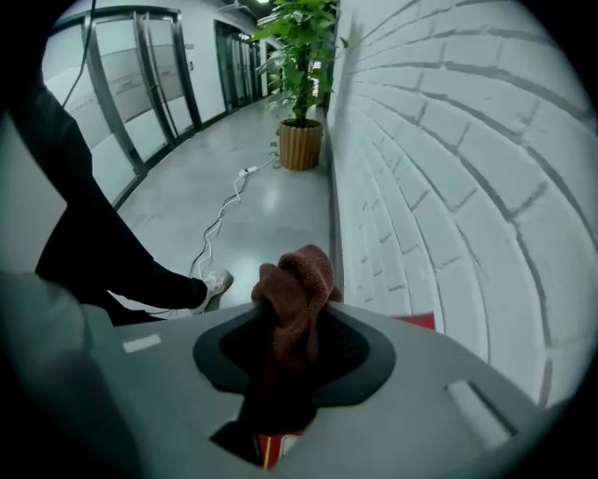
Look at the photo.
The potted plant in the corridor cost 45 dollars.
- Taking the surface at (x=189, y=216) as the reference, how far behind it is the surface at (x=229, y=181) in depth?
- 20.2 cm
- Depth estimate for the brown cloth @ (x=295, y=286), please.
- 9.9 cm
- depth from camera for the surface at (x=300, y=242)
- 78.5 cm
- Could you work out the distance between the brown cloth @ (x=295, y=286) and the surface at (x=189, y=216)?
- 115.7 cm
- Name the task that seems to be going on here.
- Holding or moving a brown cloth
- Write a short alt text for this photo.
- Fisheye view of a hallway with a white brick wall
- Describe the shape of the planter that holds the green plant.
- The planter is roughly cylindrical with vertical ridges around its side.
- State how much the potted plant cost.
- The potted plant cost 45 dollars.
